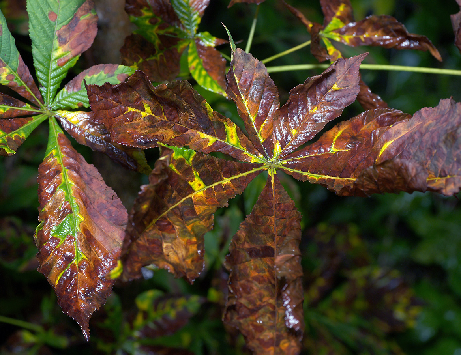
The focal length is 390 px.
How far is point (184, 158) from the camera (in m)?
0.231
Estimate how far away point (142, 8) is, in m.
0.283
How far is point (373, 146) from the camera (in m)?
0.234
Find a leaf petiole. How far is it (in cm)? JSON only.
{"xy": [286, 52], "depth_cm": 34.7}
